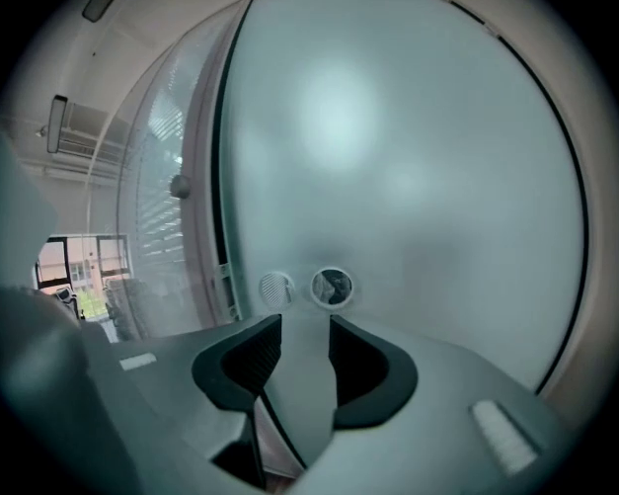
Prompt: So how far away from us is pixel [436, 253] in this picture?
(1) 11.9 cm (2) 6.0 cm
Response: 1

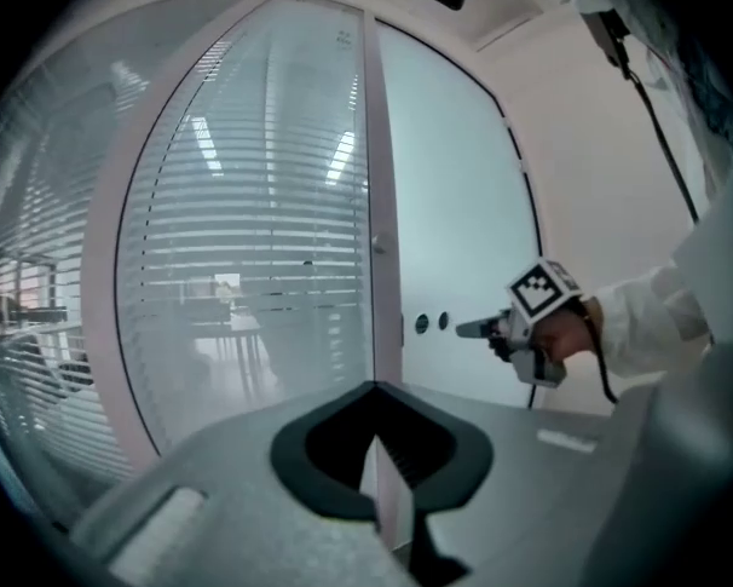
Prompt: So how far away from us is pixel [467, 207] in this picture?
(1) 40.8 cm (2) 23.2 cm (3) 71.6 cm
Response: 1

